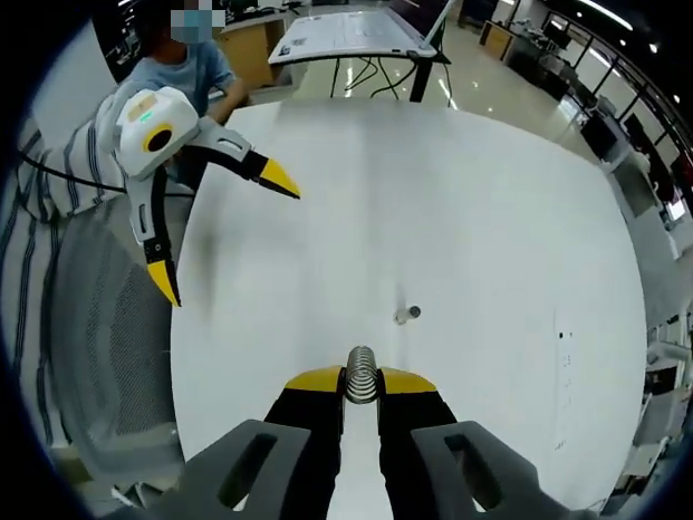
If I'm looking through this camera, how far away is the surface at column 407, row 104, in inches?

approx. 16.0 in

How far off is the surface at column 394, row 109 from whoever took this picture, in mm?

approx. 394 mm

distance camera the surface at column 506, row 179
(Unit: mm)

approx. 345 mm

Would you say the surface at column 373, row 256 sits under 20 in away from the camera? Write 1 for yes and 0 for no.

1

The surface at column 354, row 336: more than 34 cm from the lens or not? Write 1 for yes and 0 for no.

0

